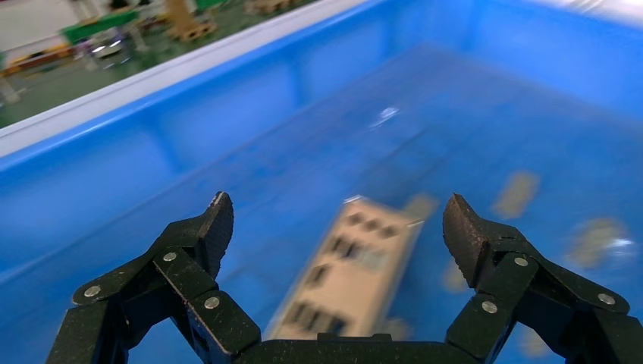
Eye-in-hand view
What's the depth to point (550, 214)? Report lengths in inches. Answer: 9.8 in
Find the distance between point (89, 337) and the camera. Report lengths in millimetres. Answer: 79 mm
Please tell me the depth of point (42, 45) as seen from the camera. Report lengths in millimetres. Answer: 1955 mm
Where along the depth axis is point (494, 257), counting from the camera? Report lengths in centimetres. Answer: 11.8 cm
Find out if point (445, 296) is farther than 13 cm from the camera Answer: Yes
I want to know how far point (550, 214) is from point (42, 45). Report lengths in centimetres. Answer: 265.6 cm
